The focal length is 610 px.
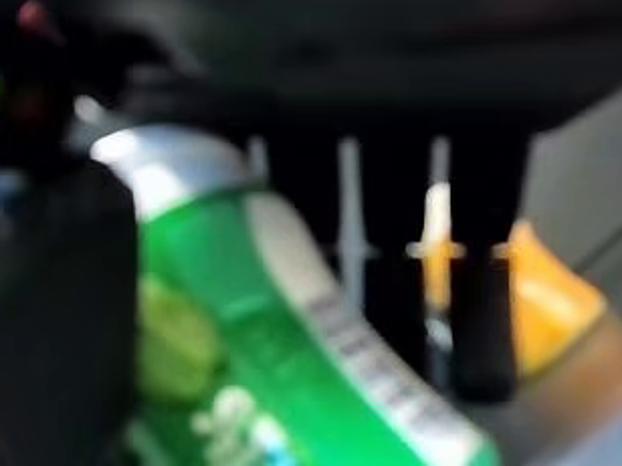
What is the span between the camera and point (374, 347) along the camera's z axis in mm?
79

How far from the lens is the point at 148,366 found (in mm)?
75

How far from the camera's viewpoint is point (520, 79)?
2.36 inches

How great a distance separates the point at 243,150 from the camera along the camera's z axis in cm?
9.3

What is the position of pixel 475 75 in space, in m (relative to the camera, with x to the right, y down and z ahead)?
(0.016, -0.016, 0.060)

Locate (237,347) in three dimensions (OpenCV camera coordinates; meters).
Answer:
(-0.009, 0.014, 0.075)

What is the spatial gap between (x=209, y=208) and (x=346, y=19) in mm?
37

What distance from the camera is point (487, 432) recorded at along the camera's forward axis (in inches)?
3.61

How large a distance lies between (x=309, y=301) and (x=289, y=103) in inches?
1.00

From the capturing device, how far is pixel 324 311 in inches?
3.09

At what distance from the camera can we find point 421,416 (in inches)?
2.92

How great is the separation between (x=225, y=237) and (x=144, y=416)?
0.94 inches

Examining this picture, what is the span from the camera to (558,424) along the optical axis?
0.09 meters

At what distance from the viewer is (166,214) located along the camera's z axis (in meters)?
0.08

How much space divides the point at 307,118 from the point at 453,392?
5.9 centimetres

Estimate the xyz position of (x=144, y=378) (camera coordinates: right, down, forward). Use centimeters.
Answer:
(-1.9, 1.7, 7.5)

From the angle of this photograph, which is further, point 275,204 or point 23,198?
point 275,204

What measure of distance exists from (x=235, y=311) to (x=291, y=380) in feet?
0.04

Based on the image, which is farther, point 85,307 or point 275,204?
point 275,204

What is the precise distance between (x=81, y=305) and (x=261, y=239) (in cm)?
2.6
